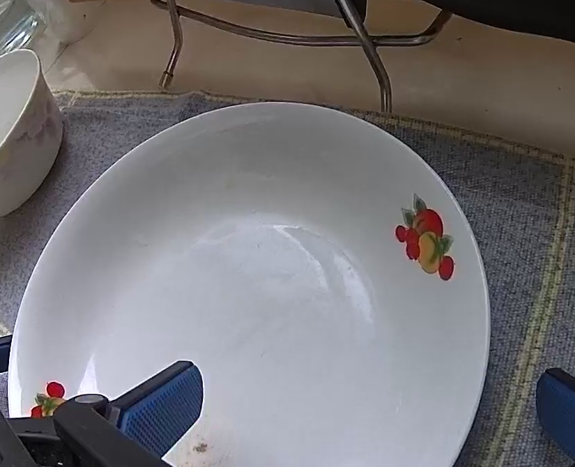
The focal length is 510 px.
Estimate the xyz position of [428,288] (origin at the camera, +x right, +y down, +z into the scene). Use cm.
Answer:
(4.4, 1.7, 15.9)

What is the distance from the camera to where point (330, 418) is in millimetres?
160

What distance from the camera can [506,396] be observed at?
0.489 feet

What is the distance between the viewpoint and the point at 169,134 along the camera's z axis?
0.21 metres

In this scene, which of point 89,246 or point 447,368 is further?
point 89,246

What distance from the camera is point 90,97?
313mm

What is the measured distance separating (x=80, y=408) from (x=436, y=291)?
10.9cm

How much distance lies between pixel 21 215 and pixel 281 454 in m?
0.21

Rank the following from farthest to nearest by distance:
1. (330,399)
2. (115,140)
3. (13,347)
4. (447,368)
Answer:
(115,140) → (13,347) → (330,399) → (447,368)

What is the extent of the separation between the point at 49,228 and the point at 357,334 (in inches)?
7.26

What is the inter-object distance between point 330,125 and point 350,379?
91mm

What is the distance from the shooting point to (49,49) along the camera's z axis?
0.39 m

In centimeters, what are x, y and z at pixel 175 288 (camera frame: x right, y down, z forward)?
(-4.6, 2.2, 20.7)

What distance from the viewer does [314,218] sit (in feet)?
0.64

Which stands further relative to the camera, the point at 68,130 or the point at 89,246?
the point at 68,130

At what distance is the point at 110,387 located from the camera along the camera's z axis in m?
0.20

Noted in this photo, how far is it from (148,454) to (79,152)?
0.25m

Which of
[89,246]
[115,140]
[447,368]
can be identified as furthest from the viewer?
[115,140]

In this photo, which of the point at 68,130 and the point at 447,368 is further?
the point at 68,130

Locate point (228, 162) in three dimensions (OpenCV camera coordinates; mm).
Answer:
(-24, -29, 210)

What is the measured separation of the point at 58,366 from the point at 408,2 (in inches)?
9.67

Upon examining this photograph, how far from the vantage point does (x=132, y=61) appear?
1.044 ft

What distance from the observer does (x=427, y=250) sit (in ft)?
0.53
